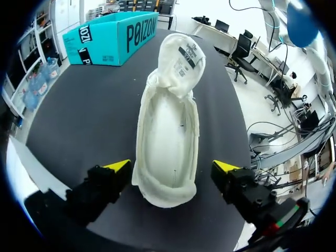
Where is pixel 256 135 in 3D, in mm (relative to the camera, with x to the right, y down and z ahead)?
(782, 107, 779)

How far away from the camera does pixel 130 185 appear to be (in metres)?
0.163

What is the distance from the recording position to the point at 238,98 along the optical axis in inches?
61.97

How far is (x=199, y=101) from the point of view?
11.21 inches

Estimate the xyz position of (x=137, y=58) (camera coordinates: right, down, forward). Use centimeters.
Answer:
(-12.0, -23.6, 33.7)

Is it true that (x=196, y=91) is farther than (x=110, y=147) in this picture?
Yes

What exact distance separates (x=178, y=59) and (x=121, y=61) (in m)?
0.268

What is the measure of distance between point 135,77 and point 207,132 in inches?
9.59

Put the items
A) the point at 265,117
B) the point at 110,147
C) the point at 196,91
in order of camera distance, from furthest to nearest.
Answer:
the point at 265,117 > the point at 196,91 > the point at 110,147

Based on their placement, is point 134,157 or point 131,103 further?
point 131,103

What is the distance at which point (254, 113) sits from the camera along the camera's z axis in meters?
1.499

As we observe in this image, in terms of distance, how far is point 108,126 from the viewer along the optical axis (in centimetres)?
20.6

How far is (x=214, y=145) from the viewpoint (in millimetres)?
234

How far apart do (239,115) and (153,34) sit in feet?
1.896

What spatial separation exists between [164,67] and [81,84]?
0.293m

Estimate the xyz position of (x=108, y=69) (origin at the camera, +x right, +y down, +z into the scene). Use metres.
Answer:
(-0.202, -0.174, 0.285)

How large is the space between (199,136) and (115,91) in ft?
0.770

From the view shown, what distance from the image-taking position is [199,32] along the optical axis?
2.125m

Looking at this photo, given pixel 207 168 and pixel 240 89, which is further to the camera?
pixel 240 89

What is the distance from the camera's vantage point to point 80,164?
0.508 ft

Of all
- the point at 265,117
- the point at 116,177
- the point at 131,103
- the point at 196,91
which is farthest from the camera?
the point at 265,117

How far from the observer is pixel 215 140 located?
240 mm

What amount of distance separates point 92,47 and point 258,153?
4.325 ft
